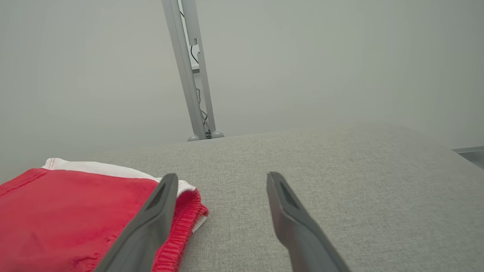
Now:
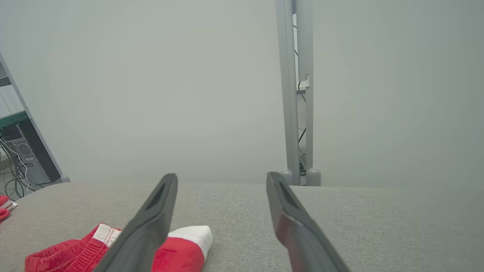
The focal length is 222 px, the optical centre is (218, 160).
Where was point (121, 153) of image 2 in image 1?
[8, 140]
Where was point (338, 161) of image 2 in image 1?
[236, 122]
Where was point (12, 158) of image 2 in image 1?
out of view
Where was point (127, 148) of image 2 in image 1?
[14, 133]
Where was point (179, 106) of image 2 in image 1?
[69, 79]
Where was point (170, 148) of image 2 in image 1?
[68, 128]
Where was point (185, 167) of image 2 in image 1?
[89, 146]
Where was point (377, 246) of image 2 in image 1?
[238, 169]
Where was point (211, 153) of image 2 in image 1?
[115, 127]
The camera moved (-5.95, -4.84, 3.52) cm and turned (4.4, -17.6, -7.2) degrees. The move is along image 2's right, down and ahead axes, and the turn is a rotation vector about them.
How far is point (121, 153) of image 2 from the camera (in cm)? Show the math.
Same point in image 1: (8, 140)
Lens distortion: too large to triangulate
Depth by eye ~ 83.1 cm
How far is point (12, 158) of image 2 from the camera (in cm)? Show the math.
Same point in image 1: out of view, so can't triangulate
Depth by eye ~ 150.7 cm
